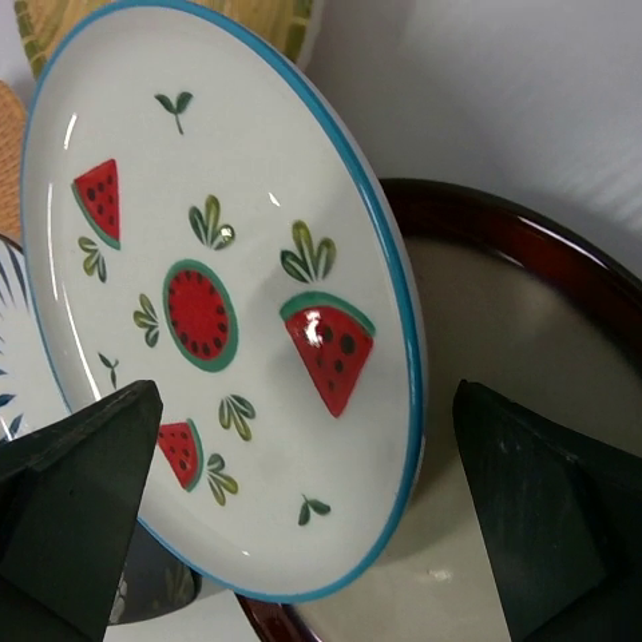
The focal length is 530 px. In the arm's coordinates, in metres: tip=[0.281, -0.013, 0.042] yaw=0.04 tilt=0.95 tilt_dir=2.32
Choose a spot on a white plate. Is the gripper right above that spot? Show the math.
White plate: pixel (170, 119)
Where the gripper would land: (324, 385)
Offset right in the image: about -0.051 m
Offset up in the image: about 0.079 m
Image right, in the arm's axes = (cos(yaw), sin(yaw)) = (cos(0.04), sin(0.04)) = (0.999, 0.040)
Image up, in the arm's axes = (-sin(yaw), cos(yaw)) = (-0.040, 0.999)
Move = offset right * image right + offset up * image up = -0.051 * (0.999, 0.040) + 0.079 * (-0.040, 0.999) = (-0.054, 0.077) m
Target = tip + move = (0.281, -0.013) + (-0.054, 0.077) = (0.227, 0.064) m
Length of the move = sqrt((-0.054)^2 + 0.077^2) = 0.094 m
Lined up (within 0.02 m)? 0.094 >= 0.02, so no
